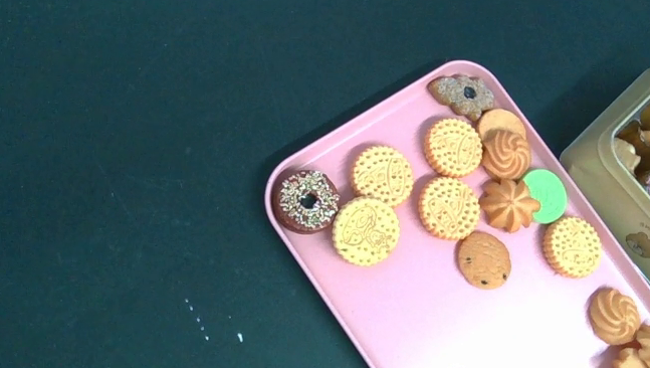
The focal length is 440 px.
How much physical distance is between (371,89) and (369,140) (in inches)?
1.72

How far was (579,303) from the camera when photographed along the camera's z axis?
32.8cm

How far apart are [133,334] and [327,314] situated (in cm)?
12.1

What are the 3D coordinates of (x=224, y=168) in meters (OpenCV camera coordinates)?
(-0.069, -0.011, 0.308)

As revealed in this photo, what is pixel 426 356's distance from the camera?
0.976ft

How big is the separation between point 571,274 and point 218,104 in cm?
29.3

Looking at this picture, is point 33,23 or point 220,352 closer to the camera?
point 220,352

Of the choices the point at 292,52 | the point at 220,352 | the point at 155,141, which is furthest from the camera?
the point at 292,52

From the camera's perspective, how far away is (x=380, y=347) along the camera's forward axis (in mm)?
293

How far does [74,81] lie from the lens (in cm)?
30.4

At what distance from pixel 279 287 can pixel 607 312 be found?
0.805 ft

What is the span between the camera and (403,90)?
33.4cm

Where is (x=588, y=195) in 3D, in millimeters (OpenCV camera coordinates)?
(212, 9, 339)

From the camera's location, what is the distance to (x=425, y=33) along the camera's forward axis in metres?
0.367

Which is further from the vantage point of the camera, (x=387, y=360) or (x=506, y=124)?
(x=506, y=124)

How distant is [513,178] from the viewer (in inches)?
13.16

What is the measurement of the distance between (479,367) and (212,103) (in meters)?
0.267

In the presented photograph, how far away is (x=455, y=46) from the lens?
1.213 feet

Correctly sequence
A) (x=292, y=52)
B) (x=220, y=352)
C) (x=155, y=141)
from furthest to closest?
(x=292, y=52) > (x=155, y=141) > (x=220, y=352)

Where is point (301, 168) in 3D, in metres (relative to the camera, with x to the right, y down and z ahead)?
(-0.016, -0.011, 0.313)

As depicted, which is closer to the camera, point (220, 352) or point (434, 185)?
point (220, 352)

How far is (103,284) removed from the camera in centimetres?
27.6

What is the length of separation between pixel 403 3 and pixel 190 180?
0.231 meters
